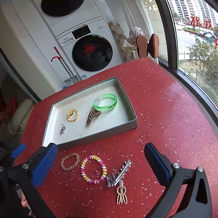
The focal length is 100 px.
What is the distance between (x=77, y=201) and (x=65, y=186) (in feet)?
0.167

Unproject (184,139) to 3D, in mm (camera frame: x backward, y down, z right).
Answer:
(-181, 66, 173)

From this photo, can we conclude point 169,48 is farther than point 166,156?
Yes

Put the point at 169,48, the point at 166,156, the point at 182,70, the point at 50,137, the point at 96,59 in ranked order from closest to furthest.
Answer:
the point at 166,156 < the point at 50,137 < the point at 169,48 < the point at 182,70 < the point at 96,59

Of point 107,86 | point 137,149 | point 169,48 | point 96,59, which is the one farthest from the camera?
point 96,59

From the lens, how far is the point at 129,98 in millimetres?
319

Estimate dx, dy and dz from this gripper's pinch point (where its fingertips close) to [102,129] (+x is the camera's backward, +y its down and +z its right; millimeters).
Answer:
(-144, 13, -9)

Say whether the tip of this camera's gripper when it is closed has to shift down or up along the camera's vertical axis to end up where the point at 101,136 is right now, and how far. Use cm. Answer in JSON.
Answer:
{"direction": "down", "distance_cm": 2.4}

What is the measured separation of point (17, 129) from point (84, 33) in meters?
1.313

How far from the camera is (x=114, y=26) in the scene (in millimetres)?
961

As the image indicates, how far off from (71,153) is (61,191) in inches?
4.60

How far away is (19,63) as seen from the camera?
2.311 feet

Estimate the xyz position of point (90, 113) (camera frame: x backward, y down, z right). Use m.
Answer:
(-0.300, 0.013, -0.054)

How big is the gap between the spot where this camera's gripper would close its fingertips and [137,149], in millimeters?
120

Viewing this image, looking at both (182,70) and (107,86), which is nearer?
(107,86)

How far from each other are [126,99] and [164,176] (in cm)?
24.3

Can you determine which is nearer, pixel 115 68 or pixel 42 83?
pixel 115 68

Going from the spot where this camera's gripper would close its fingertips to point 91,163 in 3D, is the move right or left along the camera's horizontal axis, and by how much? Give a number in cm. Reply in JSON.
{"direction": "left", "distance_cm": 3.1}

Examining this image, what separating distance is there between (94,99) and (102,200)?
31.6 centimetres

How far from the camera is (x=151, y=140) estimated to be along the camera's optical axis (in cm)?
21.3

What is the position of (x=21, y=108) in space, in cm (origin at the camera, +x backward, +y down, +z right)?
(-88.5, -2.7, -100.8)

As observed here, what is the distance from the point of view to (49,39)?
86.6 centimetres

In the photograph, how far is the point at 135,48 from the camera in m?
0.866

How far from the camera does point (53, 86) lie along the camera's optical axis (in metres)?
1.037

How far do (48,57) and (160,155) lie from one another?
142.1 centimetres

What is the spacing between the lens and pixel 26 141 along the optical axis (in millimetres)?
360

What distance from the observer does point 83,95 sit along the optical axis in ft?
1.301
